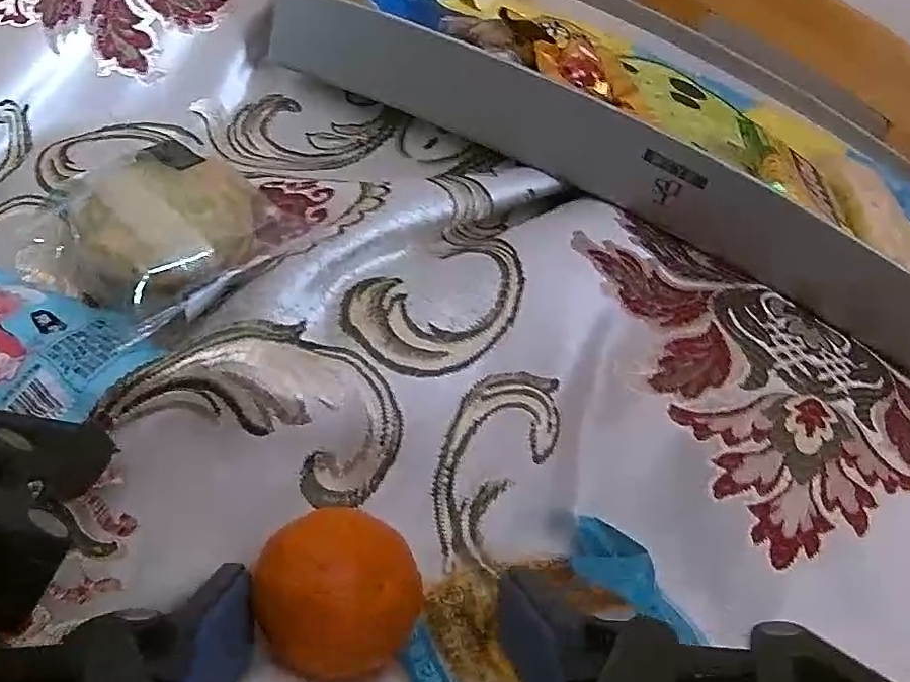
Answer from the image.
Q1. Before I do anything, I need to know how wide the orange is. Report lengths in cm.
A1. From the image, the width of the orange is estimated at 3.5 cm.

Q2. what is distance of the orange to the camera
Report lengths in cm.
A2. The distance from the camera to the orange comes out to 14.9 cm.

